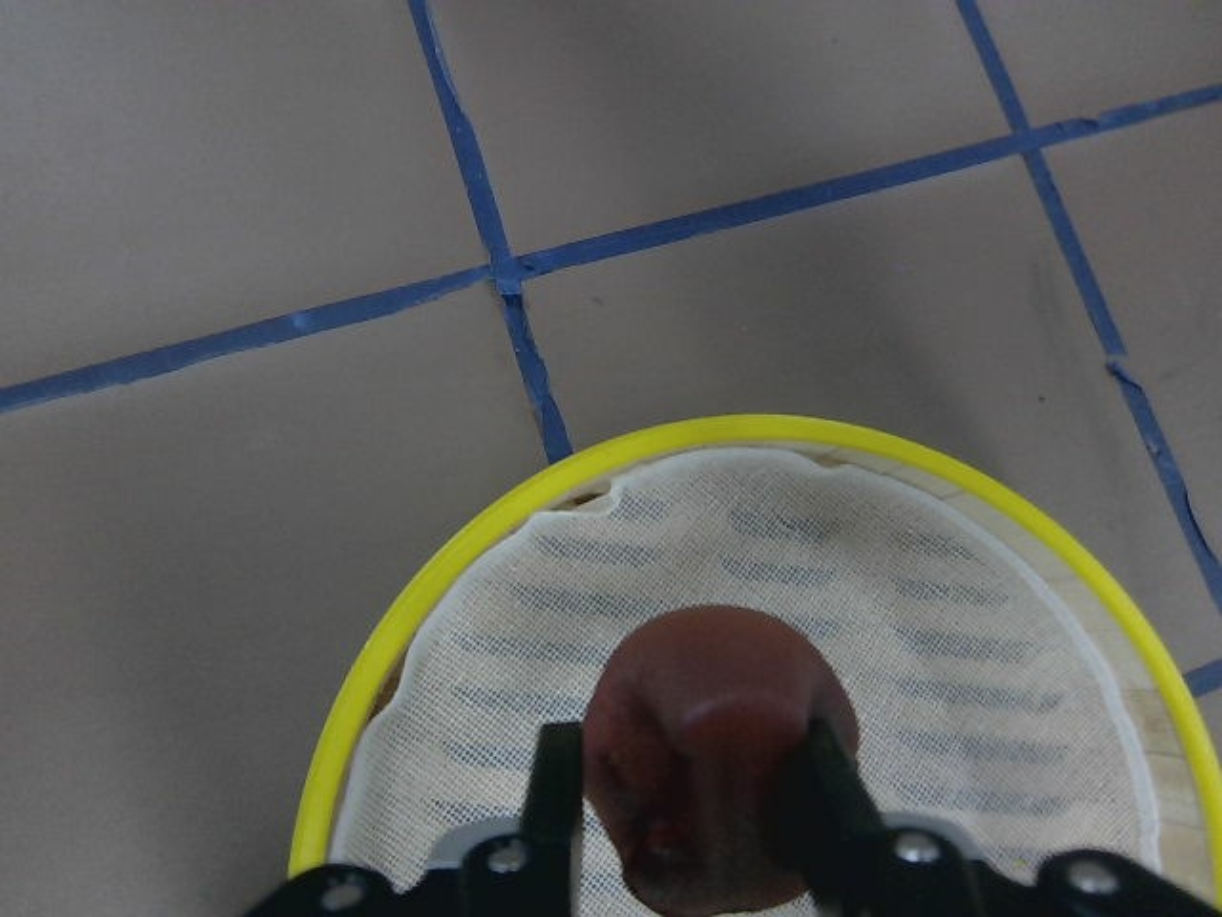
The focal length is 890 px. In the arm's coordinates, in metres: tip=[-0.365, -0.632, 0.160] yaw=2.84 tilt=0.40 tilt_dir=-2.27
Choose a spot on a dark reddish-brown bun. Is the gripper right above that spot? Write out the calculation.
Dark reddish-brown bun: pixel (718, 765)
Spot straight below the gripper: (684, 779)
Offset right in the image ≈ 0.002 m
Offset up in the image ≈ 0.004 m
Image right, in the arm's axes = (cos(yaw), sin(yaw)) = (cos(2.84), sin(2.84)) = (-0.955, 0.297)
Image up, in the arm's axes = (-sin(yaw), cos(yaw)) = (-0.297, -0.955)
Move = offset right * image right + offset up * image up = 0.002 * (-0.955, 0.297) + 0.004 * (-0.297, -0.955) = (-0.003, -0.003) m
Target = tip + move = (-0.365, -0.632) + (-0.003, -0.003) = (-0.368, -0.635) m
Distance to move = sqrt((-0.003)^2 + (-0.003)^2) = 0.004 m
Lined up (within 0.02 m)? 0.004 < 0.02, so yes
